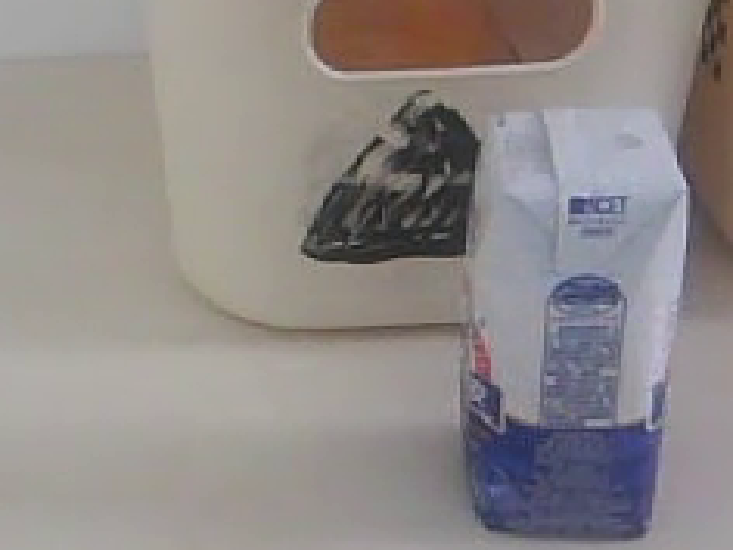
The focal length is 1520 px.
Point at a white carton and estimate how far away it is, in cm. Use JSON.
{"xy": [579, 197], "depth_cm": 34.6}
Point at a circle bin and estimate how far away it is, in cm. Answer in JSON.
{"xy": [318, 163], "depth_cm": 44.5}
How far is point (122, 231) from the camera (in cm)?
55.3
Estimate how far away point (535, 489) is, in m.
0.390
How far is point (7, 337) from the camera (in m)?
0.497
